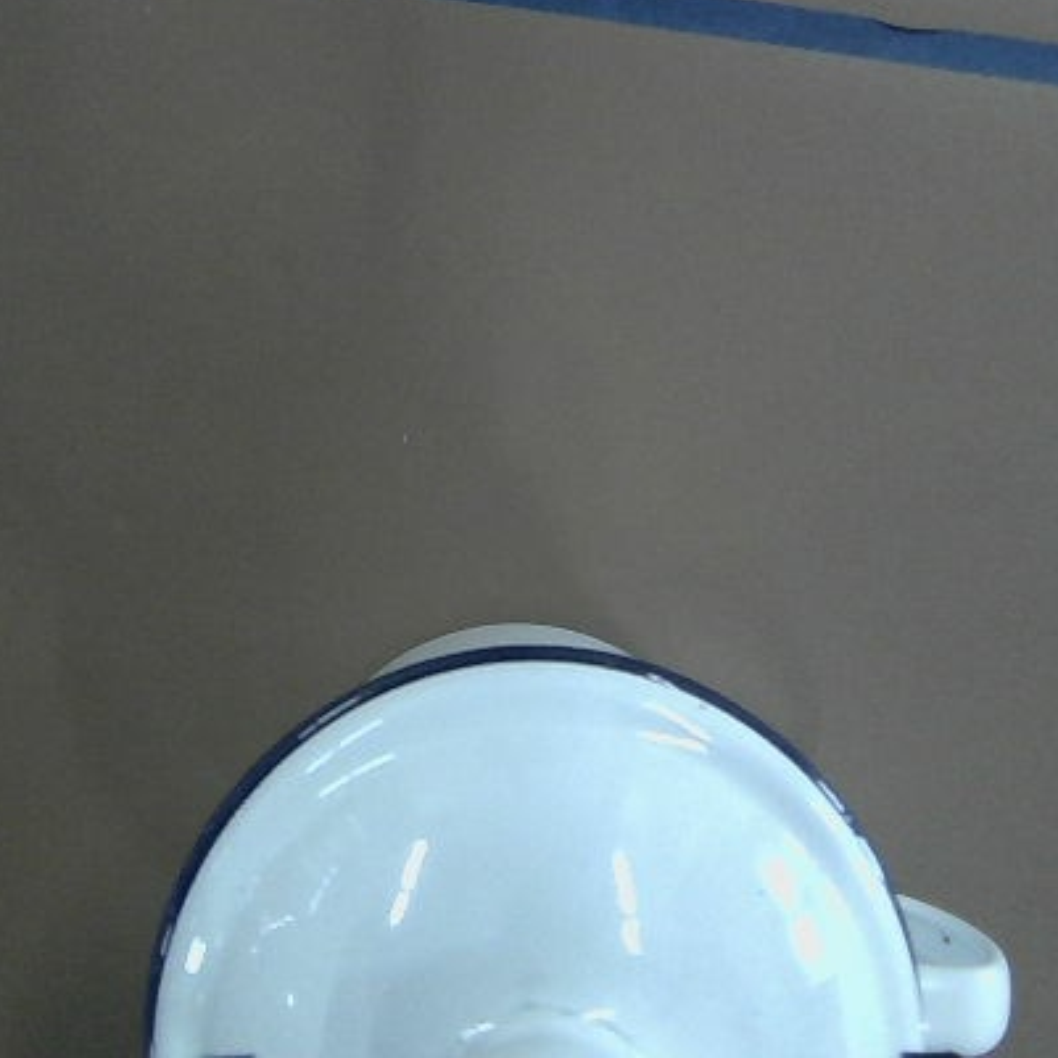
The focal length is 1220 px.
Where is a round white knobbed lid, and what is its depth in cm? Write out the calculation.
Position in the image: (492, 911)
Opposite edges: (196, 852), (871, 852)
Apparent size = 871 - 196 = 675 px
Physical size ~ 9.8 cm
Distance from the camera = focal length * physical size / apparent size = 1220 * 9.8 / 675 = 17.7 cm
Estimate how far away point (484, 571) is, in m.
0.278
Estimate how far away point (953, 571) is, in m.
0.278
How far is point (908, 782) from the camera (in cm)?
27.5
